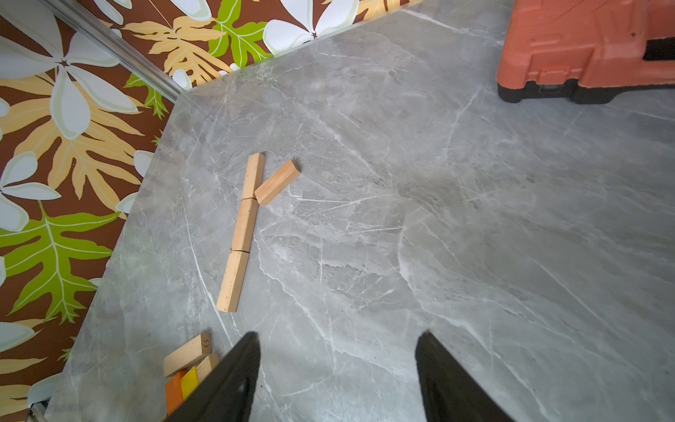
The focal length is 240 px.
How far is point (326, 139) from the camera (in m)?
0.352
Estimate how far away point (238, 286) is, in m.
0.327
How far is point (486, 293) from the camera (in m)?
0.207
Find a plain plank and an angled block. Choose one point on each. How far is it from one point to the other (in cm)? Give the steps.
Plain plank: at (287, 173), depth ≈ 34.7 cm
Angled block: at (235, 270), depth ≈ 32.8 cm
Difference in the image plane ≈ 14.4 cm
Depth difference = 34.7 - 32.8 = 1.9 cm
Total distance = √(difference in the image plane² + depth difference²) = √(14.4² + 1.9²) = 14.5 cm
